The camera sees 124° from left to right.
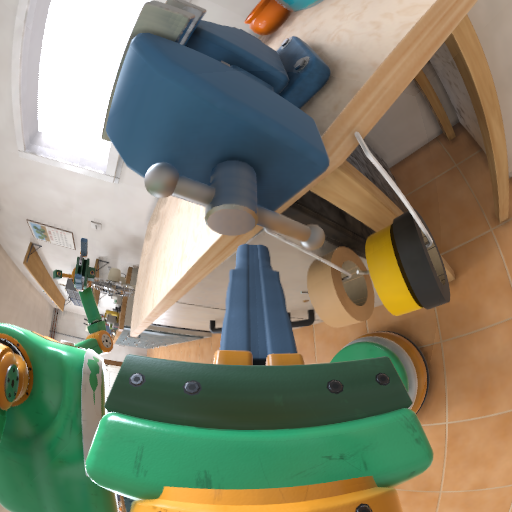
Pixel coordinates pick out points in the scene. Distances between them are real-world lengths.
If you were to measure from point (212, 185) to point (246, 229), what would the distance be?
3.0cm

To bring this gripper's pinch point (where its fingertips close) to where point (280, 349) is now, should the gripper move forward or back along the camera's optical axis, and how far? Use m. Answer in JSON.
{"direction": "back", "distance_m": 0.090}

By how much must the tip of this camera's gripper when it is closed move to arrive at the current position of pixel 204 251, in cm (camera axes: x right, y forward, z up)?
(-7.0, 15.6, 0.6)

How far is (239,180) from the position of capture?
117mm

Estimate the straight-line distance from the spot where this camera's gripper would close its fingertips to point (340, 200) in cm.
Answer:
18.3

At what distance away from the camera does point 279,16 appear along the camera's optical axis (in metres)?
0.324

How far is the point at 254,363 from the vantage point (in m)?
0.075

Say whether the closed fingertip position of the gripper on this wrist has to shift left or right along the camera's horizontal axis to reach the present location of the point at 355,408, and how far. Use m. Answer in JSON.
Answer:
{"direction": "right", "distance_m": 0.027}

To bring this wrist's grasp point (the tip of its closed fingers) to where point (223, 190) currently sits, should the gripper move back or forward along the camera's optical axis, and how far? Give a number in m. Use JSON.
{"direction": "back", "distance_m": 0.055}

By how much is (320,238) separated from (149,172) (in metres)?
0.110

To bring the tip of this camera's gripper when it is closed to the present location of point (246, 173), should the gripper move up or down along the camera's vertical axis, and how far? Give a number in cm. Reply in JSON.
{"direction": "up", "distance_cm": 4.4}

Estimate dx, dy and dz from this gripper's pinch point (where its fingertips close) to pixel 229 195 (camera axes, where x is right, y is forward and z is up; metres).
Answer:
(-0.010, -0.057, 0.029)

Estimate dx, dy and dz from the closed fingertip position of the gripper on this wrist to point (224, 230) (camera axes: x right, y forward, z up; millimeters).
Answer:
(-15, -42, 13)

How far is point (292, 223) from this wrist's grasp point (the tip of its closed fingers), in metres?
0.041

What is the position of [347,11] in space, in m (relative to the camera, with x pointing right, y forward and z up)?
(0.116, 0.165, 0.309)

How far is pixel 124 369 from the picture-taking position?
0.172 ft

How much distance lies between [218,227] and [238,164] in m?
0.036

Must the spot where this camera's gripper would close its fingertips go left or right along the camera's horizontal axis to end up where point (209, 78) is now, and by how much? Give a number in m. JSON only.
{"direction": "left", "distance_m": 0.020}

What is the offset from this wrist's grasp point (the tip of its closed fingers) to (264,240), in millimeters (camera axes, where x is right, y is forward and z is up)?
(15, 192, 23)

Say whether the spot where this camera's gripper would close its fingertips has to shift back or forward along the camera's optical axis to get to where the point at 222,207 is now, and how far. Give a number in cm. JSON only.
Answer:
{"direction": "back", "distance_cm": 5.9}
